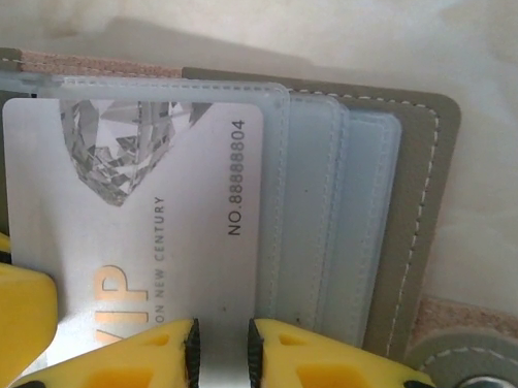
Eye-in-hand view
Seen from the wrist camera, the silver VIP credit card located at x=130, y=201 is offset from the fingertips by 0.8 inches left.
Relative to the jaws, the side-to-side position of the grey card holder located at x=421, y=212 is 1.5 inches right.
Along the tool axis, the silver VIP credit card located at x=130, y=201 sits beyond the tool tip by 0.3 inches.
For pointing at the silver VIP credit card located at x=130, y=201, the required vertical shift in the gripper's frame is up.
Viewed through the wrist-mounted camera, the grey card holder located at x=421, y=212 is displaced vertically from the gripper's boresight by 1.3 inches up.
